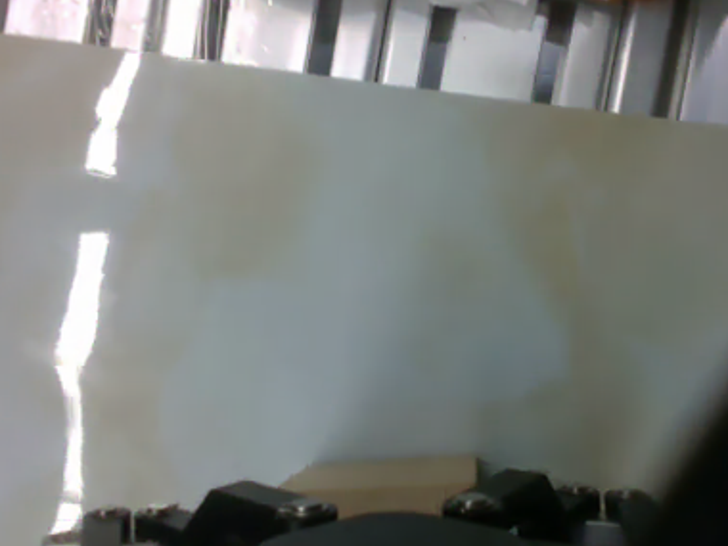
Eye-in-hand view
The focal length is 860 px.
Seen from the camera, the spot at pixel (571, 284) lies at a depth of 289 mm.
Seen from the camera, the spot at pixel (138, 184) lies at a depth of 310 mm.
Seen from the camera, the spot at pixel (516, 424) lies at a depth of 293 mm.
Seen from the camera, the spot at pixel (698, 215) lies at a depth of 282 mm.
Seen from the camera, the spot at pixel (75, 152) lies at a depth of 313 mm.
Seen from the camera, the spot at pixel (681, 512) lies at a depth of 286 mm.
